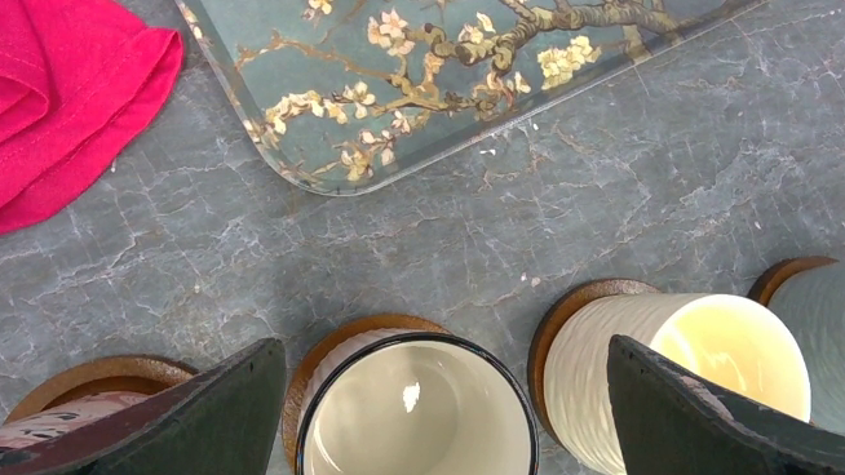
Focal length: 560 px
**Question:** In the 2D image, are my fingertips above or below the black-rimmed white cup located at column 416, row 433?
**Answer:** Above.

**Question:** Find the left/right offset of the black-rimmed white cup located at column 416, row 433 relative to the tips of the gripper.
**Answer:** Left by 1.5 centimetres.

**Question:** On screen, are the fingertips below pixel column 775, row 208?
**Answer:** Yes.

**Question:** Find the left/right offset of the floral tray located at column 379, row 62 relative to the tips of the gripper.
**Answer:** Left by 3.5 centimetres.

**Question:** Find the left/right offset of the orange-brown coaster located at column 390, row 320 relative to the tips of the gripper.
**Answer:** Left by 2.9 centimetres.

